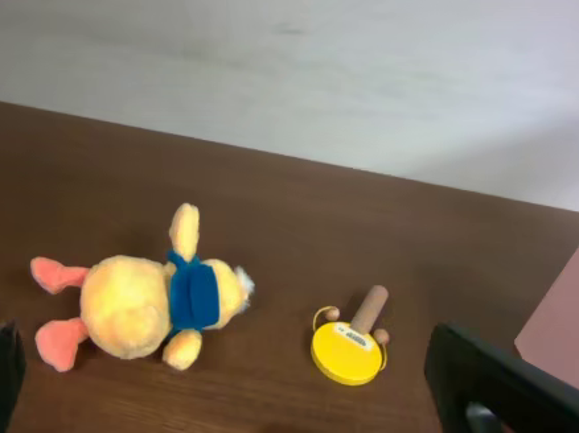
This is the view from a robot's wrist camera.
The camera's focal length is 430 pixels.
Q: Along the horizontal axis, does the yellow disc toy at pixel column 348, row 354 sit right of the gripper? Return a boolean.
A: true
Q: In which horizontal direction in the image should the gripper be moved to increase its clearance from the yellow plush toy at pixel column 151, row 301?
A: right
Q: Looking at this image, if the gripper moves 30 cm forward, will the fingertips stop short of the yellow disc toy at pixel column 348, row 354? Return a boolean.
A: false
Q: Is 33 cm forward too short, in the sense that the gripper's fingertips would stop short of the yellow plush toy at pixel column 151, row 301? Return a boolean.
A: false
